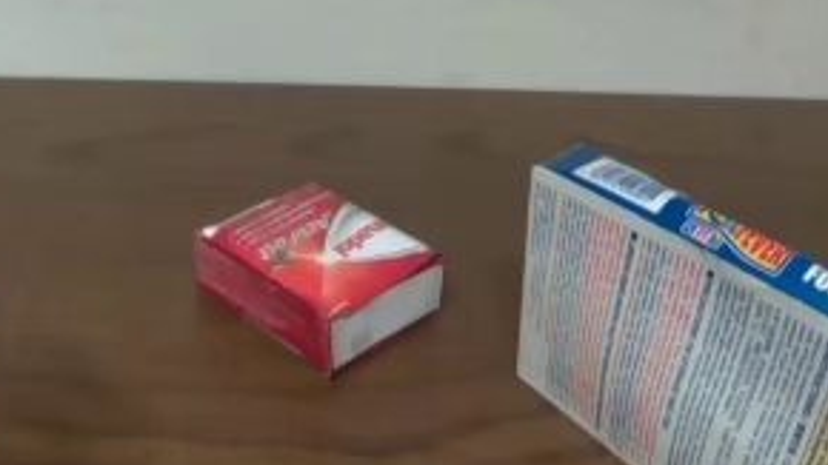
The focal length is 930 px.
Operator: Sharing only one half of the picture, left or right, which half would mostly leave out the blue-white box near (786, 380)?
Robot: left
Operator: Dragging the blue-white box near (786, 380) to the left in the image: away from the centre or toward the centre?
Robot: toward the centre
